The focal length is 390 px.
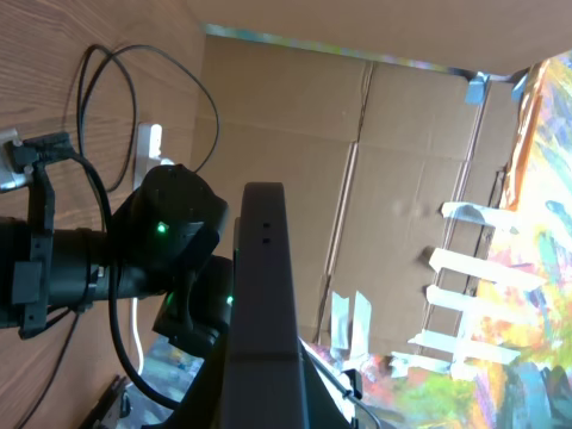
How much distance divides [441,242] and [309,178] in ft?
1.377

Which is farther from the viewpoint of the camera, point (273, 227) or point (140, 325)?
point (140, 325)

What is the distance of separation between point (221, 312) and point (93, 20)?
1.290 ft

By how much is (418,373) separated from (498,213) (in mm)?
535

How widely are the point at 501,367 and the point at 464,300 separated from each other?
25.6 cm

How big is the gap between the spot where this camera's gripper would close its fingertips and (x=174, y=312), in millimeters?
233

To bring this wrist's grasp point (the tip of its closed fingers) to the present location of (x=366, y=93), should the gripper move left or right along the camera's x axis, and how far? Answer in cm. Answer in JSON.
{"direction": "right", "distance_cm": 22.0}

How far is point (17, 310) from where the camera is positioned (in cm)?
23.4

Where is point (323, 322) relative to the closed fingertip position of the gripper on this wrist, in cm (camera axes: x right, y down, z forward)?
(11.7, 28.9, 107.1)

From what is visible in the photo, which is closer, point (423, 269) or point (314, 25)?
point (314, 25)

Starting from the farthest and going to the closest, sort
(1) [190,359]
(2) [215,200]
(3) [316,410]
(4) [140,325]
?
(1) [190,359]
(4) [140,325]
(2) [215,200]
(3) [316,410]

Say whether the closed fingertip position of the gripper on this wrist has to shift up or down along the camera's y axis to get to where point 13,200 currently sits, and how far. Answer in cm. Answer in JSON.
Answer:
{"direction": "up", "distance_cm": 4.7}

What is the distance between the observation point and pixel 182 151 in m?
0.969

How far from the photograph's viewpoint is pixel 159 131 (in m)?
0.687

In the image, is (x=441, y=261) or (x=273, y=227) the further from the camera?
(x=441, y=261)

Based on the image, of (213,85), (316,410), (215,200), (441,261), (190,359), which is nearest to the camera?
(316,410)

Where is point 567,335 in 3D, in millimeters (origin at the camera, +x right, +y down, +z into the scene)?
(837, 360, 1188)

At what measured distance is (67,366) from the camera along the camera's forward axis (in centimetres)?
52.9

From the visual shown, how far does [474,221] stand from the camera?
1.109m

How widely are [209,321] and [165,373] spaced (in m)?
1.050

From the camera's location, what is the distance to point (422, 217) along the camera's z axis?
43.73 inches

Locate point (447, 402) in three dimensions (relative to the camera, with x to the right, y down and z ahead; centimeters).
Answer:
(50.2, 58.6, 122.7)

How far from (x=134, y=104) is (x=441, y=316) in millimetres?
1016

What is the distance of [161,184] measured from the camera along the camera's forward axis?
0.886 feet

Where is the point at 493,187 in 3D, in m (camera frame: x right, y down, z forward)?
(0.571, -0.074, 1.094)

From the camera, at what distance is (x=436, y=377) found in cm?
121.2

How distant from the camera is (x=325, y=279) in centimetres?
114.3
